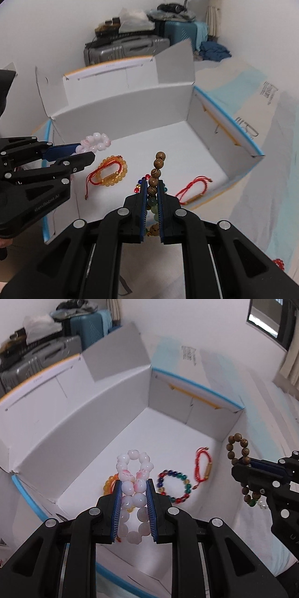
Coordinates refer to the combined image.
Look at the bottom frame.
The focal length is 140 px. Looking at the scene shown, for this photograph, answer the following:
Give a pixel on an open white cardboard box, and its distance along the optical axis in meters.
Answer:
(88, 428), 0.214 meters

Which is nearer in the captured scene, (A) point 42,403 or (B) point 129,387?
(B) point 129,387

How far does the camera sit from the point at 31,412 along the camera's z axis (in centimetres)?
27.2

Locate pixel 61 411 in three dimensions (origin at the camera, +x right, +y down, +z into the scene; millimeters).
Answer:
(-247, -106, 344)

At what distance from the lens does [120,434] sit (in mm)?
314

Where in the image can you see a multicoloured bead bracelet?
[173,486]

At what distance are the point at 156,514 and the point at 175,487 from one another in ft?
0.602

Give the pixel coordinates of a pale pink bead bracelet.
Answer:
(134, 461)

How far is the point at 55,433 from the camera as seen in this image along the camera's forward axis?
0.512ft

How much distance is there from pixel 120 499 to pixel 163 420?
28.3 cm

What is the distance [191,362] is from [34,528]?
43.6 cm

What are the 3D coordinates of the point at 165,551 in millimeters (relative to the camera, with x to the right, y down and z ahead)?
(30, 161, 184)

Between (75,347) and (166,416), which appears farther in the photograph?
(75,347)

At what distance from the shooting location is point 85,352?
1.131 feet

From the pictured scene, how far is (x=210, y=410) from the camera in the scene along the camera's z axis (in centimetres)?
29.6

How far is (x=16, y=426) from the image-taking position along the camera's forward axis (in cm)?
24.1

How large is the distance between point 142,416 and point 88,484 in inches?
8.31

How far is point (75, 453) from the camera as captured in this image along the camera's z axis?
0.689 feet

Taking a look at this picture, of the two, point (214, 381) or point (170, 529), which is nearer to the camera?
point (170, 529)

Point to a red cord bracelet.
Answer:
[202,468]

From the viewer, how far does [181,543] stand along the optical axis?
2.19 inches
